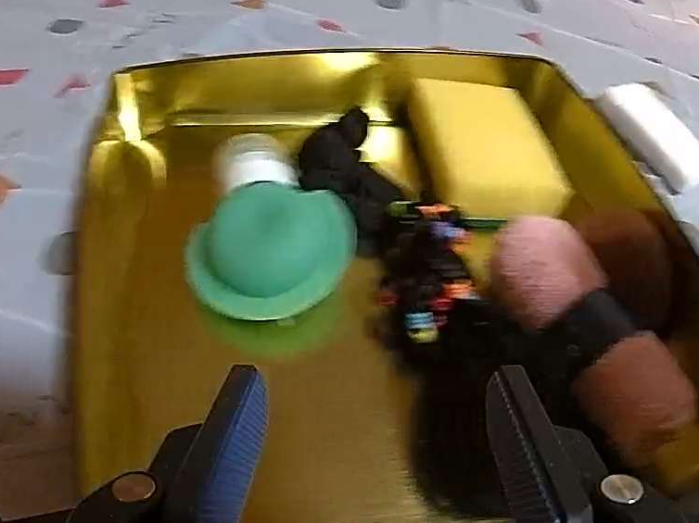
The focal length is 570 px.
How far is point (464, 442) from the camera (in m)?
0.227
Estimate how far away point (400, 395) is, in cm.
23.8
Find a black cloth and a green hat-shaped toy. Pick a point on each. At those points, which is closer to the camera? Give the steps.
Black cloth: pixel (338, 159), depth ≈ 27.7 cm
Green hat-shaped toy: pixel (269, 252), depth ≈ 23.6 cm
Comparison: 23.6 < 27.7
Closer: green hat-shaped toy
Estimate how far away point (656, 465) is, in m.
0.227
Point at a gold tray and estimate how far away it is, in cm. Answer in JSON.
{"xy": [130, 321], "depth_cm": 23.9}
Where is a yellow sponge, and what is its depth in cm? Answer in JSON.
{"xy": [487, 145], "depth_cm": 30.4}
